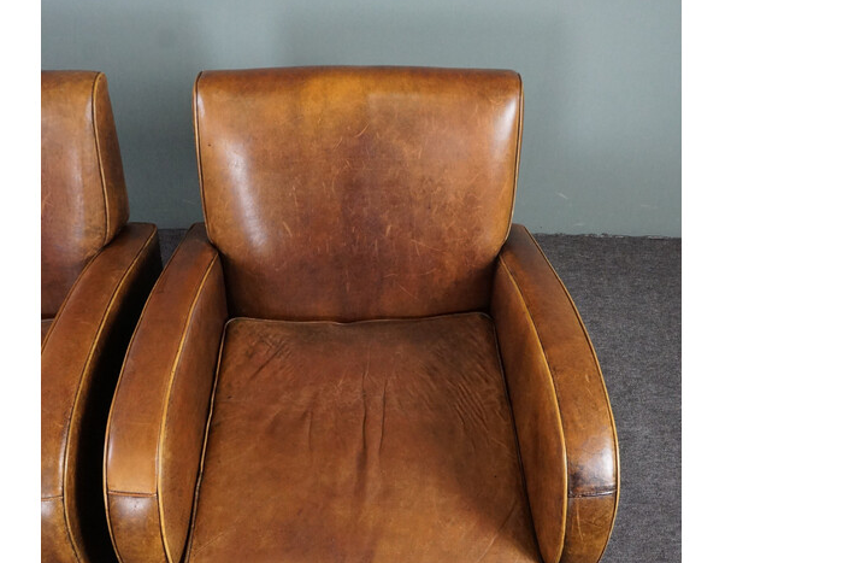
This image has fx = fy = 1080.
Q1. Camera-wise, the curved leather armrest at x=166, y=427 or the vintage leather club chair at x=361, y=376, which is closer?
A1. The curved leather armrest

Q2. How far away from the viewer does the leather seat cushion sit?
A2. About 5.8 feet

